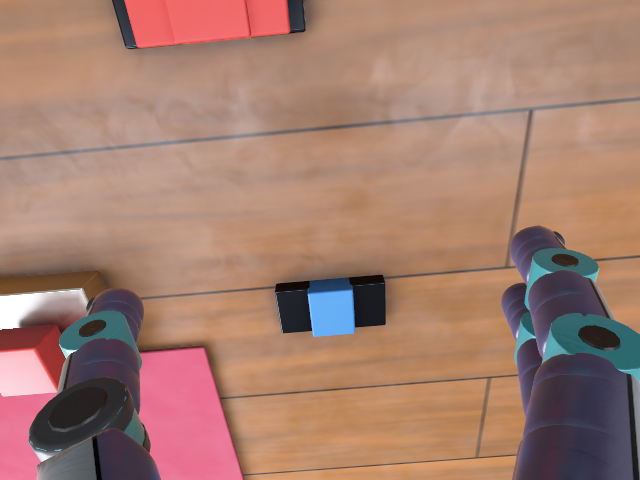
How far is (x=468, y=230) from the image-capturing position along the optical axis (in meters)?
0.33

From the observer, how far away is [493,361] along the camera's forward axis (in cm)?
40.1

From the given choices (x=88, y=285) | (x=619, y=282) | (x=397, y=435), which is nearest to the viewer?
(x=88, y=285)

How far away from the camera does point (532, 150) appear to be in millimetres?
299

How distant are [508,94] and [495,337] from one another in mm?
236

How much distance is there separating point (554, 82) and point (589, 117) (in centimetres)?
4.2

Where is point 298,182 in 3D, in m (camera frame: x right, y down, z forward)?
(-0.017, -0.047, 0.307)

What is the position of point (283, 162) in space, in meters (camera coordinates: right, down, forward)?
(-0.029, -0.061, 0.299)

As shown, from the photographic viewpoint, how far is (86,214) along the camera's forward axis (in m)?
0.32

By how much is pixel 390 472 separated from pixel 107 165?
1.571 feet

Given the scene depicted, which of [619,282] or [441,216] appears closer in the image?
[441,216]

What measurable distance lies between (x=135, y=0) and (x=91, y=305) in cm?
21.1

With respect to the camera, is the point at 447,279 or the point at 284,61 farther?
the point at 447,279

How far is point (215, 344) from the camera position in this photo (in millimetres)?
383

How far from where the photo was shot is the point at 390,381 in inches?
16.19

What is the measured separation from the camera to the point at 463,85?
276 millimetres

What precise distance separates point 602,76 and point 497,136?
80 mm

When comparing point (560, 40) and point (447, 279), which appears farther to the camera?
point (447, 279)

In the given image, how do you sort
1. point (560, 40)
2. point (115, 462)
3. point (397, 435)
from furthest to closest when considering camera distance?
1. point (397, 435)
2. point (560, 40)
3. point (115, 462)

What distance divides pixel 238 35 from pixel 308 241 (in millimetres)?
165

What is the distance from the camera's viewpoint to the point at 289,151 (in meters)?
0.29

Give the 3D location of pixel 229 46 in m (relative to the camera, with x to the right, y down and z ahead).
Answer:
(-0.063, -0.134, 0.262)

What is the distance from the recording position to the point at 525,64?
0.888ft
